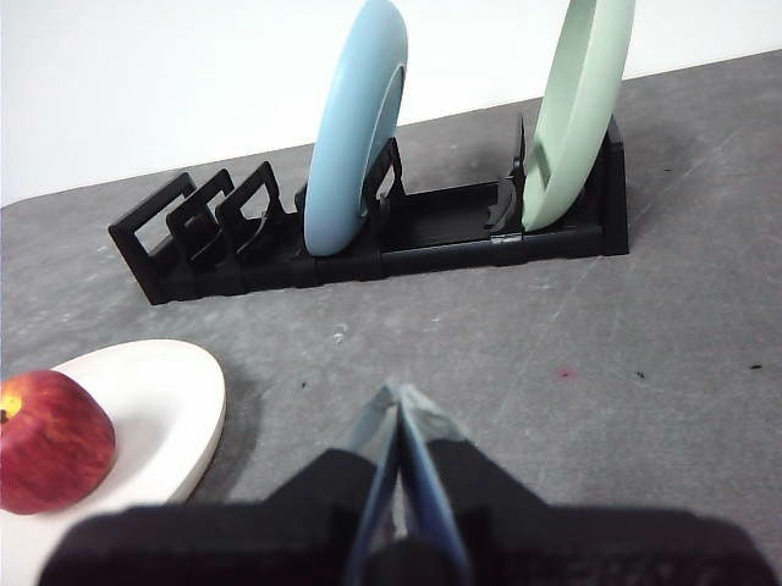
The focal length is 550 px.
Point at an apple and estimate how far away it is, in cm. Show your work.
Pixel: (49, 443)
Edge pixels: (58, 371), (58, 510)
Span in pixels = 510 - 371 = 139 px
Actual span ~ 7.3 cm
Distance = focal length * actual span / span in pixels = 550 * 7.3 / 139 = 28.9 cm
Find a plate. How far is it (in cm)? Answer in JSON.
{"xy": [165, 404], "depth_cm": 35.9}
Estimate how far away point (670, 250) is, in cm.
36.7
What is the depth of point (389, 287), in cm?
41.9
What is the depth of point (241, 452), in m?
0.313
